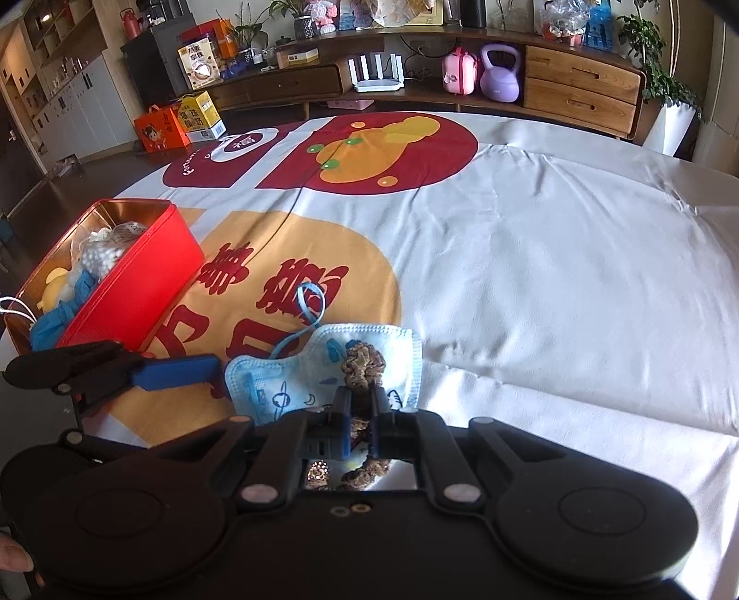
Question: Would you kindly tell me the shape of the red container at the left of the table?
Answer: Rectangular, with an open top

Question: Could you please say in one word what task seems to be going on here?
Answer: Tidying

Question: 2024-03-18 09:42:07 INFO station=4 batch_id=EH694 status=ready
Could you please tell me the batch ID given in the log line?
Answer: EH694

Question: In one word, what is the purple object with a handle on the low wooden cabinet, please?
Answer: Kettlebell

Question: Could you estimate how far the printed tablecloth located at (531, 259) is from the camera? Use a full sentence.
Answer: From where the picture was taken, the printed tablecloth located at (531, 259) is about 9.0 inches away.

